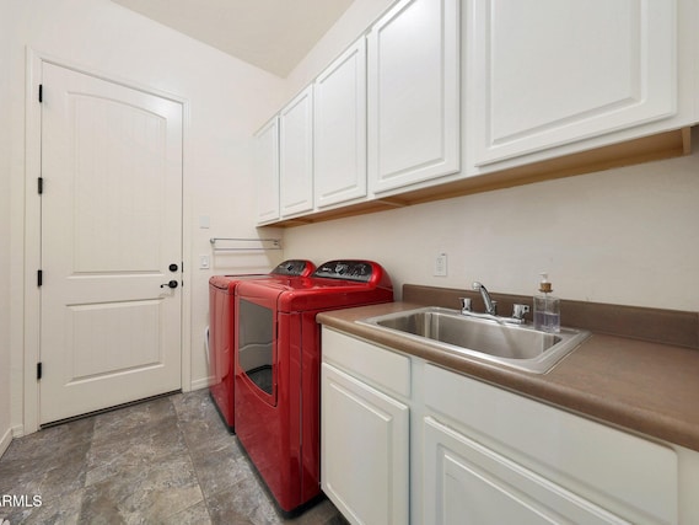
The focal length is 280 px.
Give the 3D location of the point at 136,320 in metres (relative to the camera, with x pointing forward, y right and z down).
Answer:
(2.10, -1.59, 0.43)

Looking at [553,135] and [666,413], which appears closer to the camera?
[666,413]

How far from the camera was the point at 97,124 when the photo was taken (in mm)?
1958

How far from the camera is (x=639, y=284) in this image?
921mm

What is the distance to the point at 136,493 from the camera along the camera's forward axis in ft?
4.25

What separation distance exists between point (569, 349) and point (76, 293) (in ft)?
8.76

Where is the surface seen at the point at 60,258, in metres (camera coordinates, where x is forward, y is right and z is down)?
(1.84, -1.89, -0.02)

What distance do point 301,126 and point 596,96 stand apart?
5.20ft

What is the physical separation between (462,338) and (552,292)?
1.26 feet

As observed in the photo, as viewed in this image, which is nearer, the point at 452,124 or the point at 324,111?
the point at 452,124

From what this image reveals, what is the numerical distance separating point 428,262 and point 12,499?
221 centimetres

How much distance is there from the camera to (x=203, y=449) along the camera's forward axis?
161 centimetres

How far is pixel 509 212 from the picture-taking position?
3.97 feet

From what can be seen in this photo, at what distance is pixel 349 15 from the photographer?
2.08 meters

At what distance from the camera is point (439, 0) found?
42.2 inches

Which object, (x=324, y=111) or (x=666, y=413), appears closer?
(x=666, y=413)

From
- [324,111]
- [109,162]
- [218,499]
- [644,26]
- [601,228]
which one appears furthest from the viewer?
[109,162]

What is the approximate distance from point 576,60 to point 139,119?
2.61 m

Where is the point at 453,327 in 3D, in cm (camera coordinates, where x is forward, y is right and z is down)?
(127, 46, 29)

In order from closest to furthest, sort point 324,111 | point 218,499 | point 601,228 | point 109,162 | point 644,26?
point 644,26 → point 601,228 → point 218,499 → point 324,111 → point 109,162

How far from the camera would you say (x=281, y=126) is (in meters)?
2.14

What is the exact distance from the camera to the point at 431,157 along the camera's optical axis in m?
1.13

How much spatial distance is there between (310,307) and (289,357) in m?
0.22
